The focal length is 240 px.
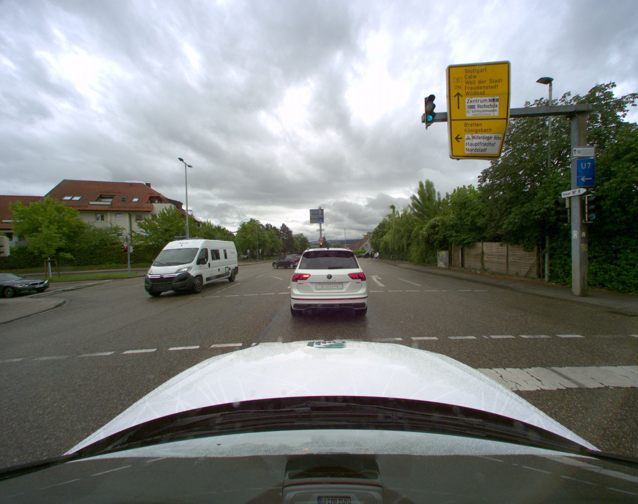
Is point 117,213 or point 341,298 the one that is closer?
point 341,298

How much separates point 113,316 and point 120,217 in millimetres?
41106

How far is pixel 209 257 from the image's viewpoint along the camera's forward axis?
11.2 meters

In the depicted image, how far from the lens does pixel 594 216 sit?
25.0 ft

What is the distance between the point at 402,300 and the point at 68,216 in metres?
42.9

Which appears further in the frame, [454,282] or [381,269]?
[381,269]

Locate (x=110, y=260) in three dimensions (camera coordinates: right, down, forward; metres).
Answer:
(-28.42, 1.30, 31.92)

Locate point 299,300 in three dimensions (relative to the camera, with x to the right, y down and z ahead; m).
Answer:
(-0.50, 1.04, 4.99)

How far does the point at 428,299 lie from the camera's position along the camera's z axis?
7.53 m

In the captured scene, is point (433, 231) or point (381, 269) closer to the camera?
point (433, 231)

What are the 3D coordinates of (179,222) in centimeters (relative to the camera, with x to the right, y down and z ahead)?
(-2023, -387, 3347)

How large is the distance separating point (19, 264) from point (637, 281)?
52.1 meters

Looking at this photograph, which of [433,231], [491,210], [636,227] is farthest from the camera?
[433,231]

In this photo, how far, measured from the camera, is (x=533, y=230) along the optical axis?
1046 centimetres

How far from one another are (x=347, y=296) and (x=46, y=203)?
152 ft

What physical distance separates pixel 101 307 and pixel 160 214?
29716mm

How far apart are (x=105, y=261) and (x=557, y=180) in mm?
44447

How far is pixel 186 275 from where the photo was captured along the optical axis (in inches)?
400

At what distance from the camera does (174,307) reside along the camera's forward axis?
24.2ft

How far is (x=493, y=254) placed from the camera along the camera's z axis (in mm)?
14280

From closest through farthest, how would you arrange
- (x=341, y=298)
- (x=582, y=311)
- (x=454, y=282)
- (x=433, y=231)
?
(x=341, y=298) → (x=582, y=311) → (x=454, y=282) → (x=433, y=231)

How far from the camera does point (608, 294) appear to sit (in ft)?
25.7

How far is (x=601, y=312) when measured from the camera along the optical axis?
19.9ft
